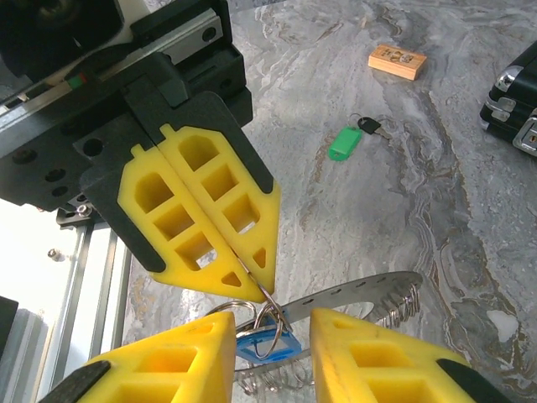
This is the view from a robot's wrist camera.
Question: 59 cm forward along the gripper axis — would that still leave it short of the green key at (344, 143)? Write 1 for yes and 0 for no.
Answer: 0

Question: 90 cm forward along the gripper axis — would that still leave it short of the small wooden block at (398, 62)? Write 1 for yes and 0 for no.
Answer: 0

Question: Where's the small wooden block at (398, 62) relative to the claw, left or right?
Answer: Confirmed: right.

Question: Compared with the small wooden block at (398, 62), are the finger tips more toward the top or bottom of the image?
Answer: The finger tips are nearer the bottom of the image than the small wooden block at (398, 62).

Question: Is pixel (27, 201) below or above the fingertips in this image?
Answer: Pixel (27, 201) appears above the fingertips in the image.

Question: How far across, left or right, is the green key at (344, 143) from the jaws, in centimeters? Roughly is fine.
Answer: It's 8 cm to the right.

